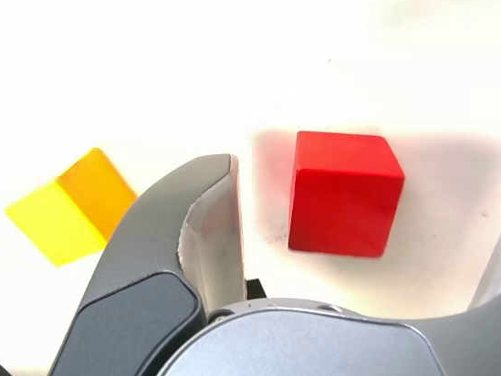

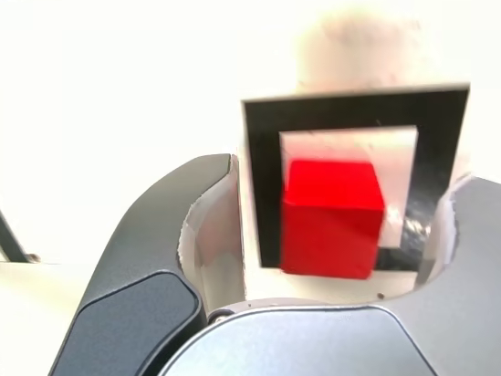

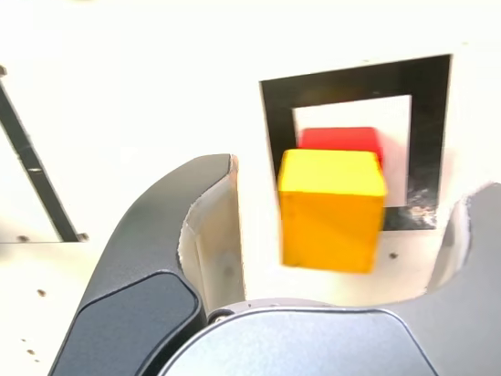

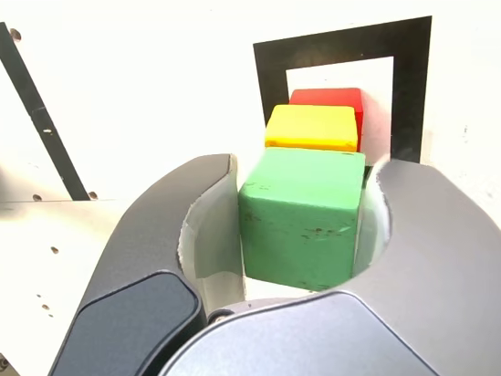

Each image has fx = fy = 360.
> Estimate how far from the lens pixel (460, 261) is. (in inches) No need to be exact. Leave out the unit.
3
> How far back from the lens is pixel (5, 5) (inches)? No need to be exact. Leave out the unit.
9
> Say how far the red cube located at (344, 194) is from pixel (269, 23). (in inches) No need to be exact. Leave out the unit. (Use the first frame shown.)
3
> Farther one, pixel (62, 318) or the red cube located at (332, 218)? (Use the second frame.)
pixel (62, 318)
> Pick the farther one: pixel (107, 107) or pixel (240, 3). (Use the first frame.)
pixel (107, 107)
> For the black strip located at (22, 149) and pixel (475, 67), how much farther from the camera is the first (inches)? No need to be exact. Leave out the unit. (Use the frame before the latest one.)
3
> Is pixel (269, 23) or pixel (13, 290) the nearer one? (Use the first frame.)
pixel (269, 23)
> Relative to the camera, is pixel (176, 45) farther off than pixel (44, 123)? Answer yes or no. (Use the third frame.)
No.
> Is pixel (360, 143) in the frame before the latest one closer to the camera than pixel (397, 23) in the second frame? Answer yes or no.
No.
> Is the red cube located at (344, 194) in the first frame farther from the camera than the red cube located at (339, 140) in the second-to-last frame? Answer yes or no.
No.
